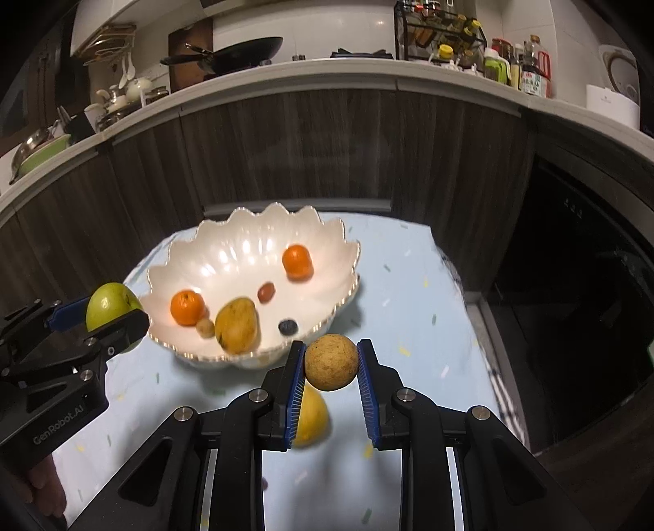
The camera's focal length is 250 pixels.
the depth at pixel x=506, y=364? 643mm.
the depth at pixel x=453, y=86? 420mm.
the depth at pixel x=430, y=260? 362mm.
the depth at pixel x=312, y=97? 490mm.
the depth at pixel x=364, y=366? 97mm.
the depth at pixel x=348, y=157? 591mm.
